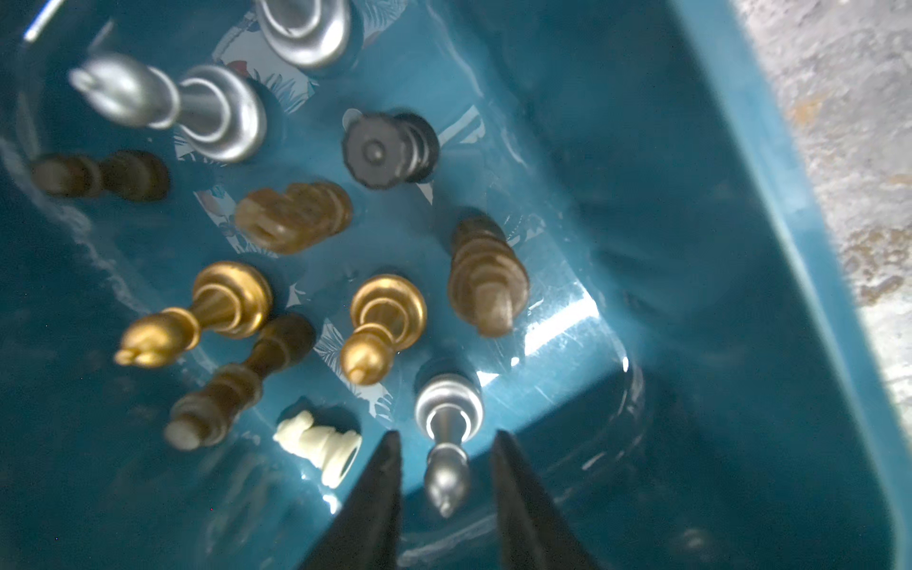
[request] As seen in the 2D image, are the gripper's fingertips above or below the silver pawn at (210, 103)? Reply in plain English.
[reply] The gripper's fingertips appear below the silver pawn at (210, 103) in the 2D image.
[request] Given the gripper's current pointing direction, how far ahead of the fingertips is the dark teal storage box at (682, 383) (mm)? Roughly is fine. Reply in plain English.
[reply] Something like 8 mm.
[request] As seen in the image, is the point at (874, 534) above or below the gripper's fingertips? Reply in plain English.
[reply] The point at (874, 534) appears below the gripper's fingertips in the image.
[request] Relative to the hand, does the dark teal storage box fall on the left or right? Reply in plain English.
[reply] My answer: right.
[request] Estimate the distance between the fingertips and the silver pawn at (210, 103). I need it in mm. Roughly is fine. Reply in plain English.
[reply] 111 mm.
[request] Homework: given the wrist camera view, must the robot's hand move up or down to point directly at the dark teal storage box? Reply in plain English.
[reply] Up in the wrist-cam view.
